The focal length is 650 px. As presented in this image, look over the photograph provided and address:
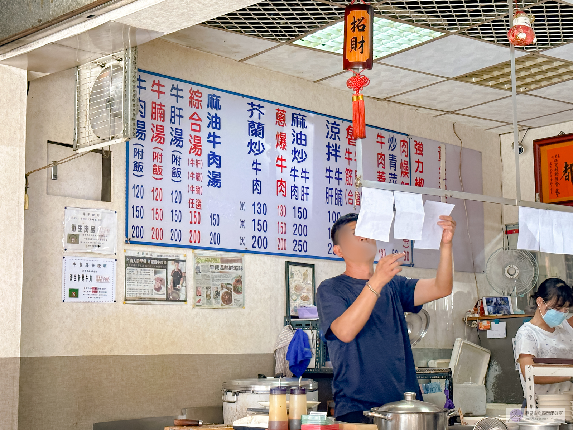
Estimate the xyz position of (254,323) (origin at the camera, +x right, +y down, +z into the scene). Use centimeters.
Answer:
(-25, 84, 504)

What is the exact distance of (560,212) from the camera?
157 inches

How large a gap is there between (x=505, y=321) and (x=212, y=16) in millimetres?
4492

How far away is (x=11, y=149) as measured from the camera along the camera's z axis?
146 inches

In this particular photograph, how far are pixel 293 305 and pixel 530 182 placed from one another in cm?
332

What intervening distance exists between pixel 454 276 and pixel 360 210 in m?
3.82

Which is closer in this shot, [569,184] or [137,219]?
[137,219]

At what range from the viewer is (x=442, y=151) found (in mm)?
6758

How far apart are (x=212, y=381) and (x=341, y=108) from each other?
2710mm

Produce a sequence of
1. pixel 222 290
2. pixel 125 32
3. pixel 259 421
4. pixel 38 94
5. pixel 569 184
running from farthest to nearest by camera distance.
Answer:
pixel 569 184 > pixel 222 290 > pixel 38 94 > pixel 125 32 > pixel 259 421

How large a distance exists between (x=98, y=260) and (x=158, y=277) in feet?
1.51

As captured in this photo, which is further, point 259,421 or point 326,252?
point 326,252

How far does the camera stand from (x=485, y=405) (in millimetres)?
5809

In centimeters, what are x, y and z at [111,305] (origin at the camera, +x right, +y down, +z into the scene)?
(-116, 60, 429)

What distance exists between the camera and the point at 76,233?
419 centimetres

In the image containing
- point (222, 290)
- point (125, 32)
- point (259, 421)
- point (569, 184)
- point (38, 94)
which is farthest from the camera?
point (569, 184)

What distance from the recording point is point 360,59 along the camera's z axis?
3.50m

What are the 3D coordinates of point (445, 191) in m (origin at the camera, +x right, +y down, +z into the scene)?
(0.84, -0.12, 3.43)

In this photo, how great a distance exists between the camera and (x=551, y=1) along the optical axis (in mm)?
4270

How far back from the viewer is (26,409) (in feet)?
12.6

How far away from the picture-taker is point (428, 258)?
21.2ft

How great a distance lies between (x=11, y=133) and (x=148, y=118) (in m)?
1.09
